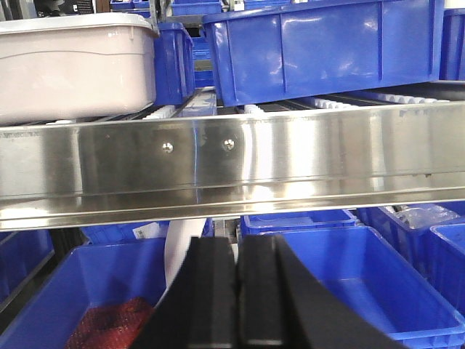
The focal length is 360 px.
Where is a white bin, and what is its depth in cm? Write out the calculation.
Location: (73, 67)
Opposite edges: (73, 16), (81, 117)
Size in the image = √((81 - 73)² + (117 - 16)²) = 101 px
Physical size ≈ 14.2 cm
Distance from the camera = focal length × physical size / size in the image = 360 × 14.2 / 101 = 50.6 cm
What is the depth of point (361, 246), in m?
0.970
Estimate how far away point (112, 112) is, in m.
0.551
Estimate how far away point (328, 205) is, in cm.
35.7
